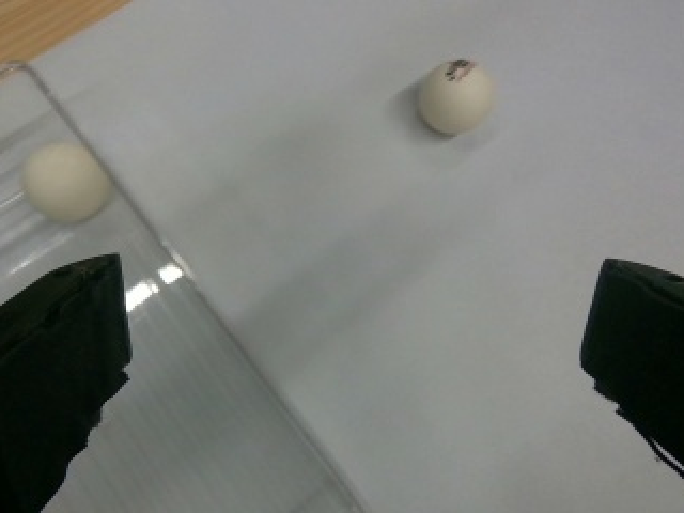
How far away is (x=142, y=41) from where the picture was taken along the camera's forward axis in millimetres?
280

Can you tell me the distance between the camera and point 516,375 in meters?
0.25

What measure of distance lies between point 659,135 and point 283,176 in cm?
23.0

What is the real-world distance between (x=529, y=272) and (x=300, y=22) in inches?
8.11

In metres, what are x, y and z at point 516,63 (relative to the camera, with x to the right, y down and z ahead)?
(0.109, -0.122, 0.298)

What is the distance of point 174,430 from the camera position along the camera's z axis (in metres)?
0.22

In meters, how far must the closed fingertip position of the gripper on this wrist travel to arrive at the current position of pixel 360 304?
0.14

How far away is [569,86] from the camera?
0.974ft

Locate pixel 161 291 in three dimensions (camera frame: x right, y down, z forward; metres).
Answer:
(-0.096, 0.019, 0.241)

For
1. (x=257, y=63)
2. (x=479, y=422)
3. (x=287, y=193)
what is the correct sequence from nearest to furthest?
(x=479, y=422)
(x=287, y=193)
(x=257, y=63)

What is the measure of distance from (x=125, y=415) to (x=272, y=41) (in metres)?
0.23

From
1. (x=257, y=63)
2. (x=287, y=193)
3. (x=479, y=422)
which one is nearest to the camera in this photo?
(x=479, y=422)

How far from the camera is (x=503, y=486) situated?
9.18 inches

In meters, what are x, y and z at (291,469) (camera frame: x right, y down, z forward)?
(-0.025, 0.104, 0.225)

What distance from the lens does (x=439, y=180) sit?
0.27 m

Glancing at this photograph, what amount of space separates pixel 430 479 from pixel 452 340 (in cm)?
7.0

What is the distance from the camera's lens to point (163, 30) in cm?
28.3

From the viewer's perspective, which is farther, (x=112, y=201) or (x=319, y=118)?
(x=319, y=118)

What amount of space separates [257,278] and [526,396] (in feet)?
0.50

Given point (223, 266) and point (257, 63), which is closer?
point (223, 266)

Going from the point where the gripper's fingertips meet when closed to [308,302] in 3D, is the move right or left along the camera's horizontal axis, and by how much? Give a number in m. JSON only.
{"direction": "left", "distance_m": 0.020}

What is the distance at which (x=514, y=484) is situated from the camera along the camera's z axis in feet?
0.77

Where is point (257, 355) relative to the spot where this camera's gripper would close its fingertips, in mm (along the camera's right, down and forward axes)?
(-46, 44, 124)

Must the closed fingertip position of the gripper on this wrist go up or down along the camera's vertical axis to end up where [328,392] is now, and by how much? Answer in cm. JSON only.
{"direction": "down", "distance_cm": 6.2}

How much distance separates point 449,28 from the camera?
301mm

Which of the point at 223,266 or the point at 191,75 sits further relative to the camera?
the point at 191,75

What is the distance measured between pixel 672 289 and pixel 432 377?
0.584 ft
